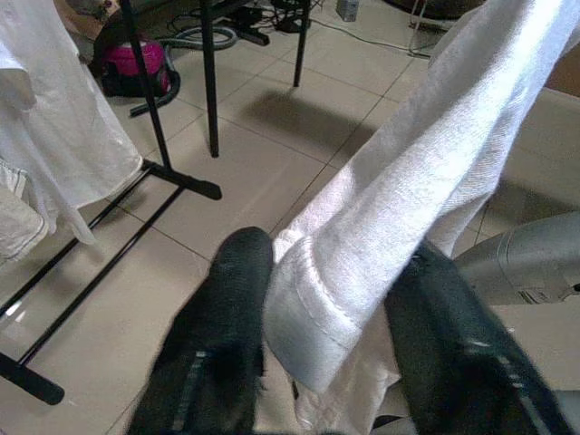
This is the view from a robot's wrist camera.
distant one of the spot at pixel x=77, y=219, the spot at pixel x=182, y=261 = The spot at pixel x=182, y=261.
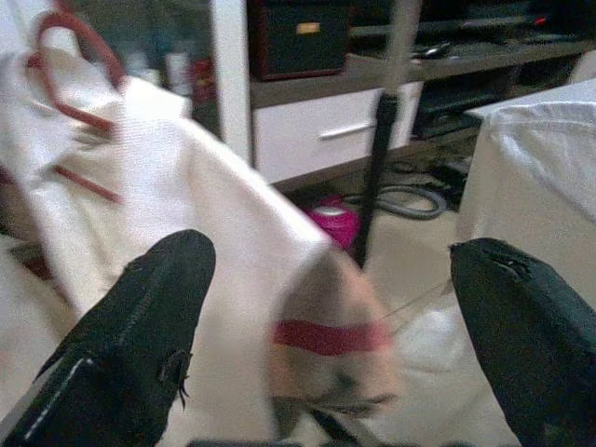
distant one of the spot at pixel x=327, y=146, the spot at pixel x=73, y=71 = The spot at pixel x=327, y=146.
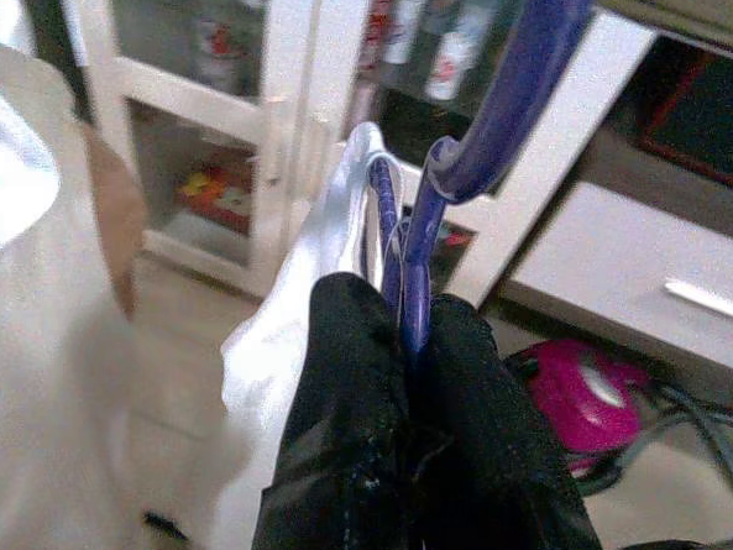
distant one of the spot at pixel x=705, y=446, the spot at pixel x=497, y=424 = The spot at pixel x=705, y=446.
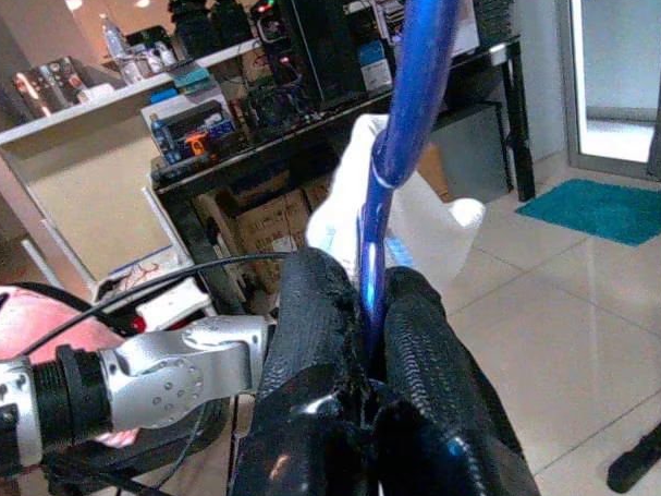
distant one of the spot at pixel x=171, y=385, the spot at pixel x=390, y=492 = The spot at pixel x=171, y=385.
